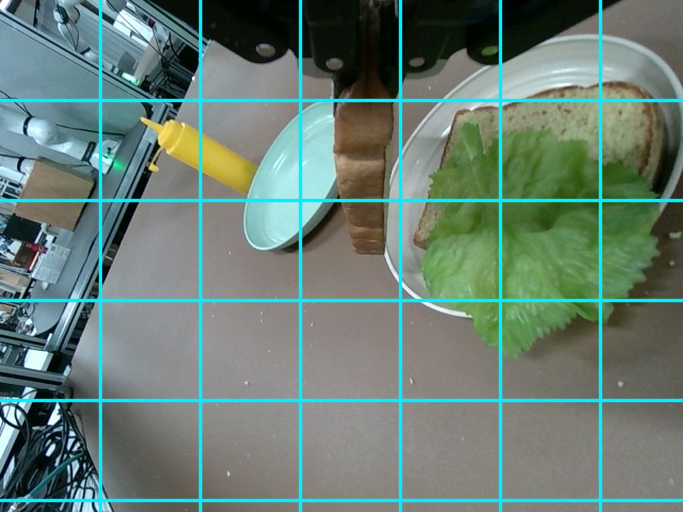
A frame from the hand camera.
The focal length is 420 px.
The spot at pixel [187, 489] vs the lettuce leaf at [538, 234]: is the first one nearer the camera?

No.

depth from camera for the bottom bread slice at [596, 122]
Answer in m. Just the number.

0.240

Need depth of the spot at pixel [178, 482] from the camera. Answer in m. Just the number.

0.486

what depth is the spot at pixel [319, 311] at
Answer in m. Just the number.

0.403

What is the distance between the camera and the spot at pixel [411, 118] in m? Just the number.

0.408

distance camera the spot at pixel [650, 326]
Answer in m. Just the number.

0.203

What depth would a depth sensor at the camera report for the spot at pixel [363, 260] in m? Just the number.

0.383

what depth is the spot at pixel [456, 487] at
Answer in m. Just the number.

0.242

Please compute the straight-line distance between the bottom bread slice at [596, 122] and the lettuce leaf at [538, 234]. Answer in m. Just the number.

0.078

